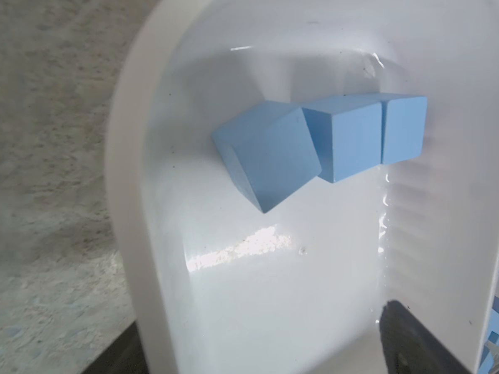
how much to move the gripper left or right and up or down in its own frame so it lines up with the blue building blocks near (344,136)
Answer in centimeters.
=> You'd move 2.6 centimeters right and 4.4 centimeters up.
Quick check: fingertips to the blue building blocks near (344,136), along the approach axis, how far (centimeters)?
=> 3.7 centimeters forward.
